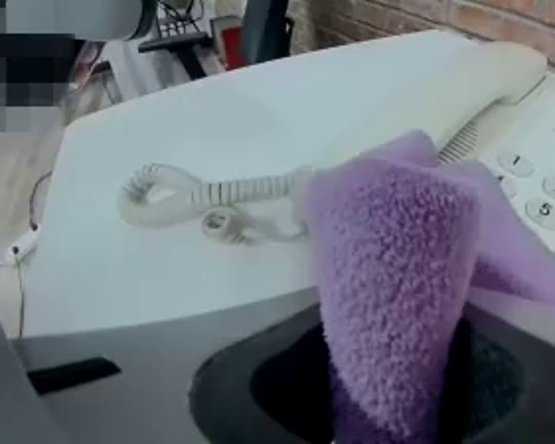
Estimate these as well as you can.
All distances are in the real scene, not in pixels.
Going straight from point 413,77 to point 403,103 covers 21.3 cm.
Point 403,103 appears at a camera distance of 14.0 cm.
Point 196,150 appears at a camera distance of 26.8 cm.
